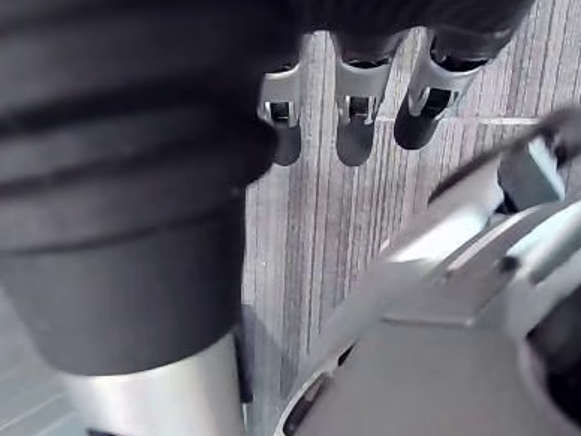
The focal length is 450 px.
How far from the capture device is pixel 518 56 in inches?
20.69

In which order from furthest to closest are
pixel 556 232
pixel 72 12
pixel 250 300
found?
pixel 250 300
pixel 556 232
pixel 72 12

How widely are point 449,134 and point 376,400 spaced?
0.512 m

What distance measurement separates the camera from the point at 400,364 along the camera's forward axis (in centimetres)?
10.6

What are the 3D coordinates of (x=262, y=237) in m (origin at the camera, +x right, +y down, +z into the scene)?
(-0.039, 0.028, 0.640)

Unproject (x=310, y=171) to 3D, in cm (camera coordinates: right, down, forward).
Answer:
(2.7, -6.1, 61.2)

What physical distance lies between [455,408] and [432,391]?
0.093 ft

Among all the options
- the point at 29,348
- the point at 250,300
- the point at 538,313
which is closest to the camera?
the point at 538,313

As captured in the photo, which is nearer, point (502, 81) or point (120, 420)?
point (120, 420)

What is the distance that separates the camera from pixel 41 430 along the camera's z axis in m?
0.289

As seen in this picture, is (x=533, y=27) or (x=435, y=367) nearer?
(x=435, y=367)

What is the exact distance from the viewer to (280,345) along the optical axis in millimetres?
647

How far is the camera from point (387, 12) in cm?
8.4

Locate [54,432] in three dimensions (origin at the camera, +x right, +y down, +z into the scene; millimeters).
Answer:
(-165, 150, 299)

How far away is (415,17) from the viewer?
0.087 metres

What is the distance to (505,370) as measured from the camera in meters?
0.065

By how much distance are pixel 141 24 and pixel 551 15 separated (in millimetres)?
589

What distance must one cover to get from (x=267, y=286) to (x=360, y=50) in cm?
53.2

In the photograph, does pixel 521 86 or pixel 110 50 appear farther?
pixel 521 86

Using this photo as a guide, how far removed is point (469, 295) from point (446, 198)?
0.061 m

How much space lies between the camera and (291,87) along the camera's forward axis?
6.96 inches

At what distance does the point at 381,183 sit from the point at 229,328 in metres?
0.540

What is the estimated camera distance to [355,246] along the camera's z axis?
1.983 feet
